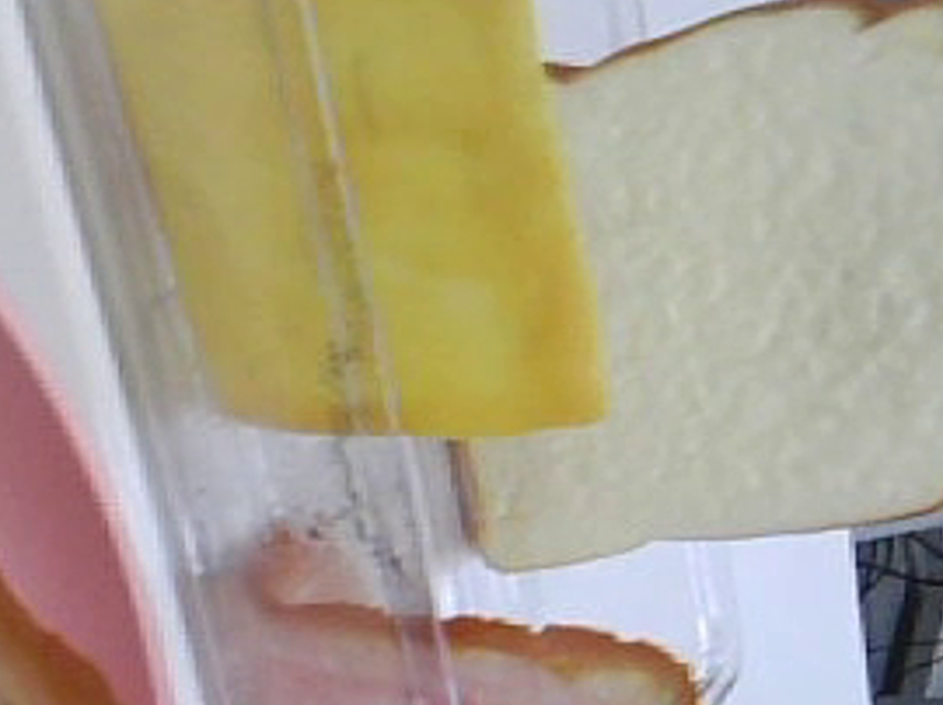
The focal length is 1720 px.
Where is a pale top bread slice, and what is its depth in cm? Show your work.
Location: (857, 200)
Opposite edges: (751, 11), (822, 526)
Span in pixels = sqrt((822 - 751)^2 + (526 - 11)^2) = 520 px
Physical span: about 10.0 cm
Distance = focal length * physical span / span in pixels = 1720 * 10.0 / 520 = 33.1 cm
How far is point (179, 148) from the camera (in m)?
0.27
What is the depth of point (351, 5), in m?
0.23
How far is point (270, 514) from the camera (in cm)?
28.6
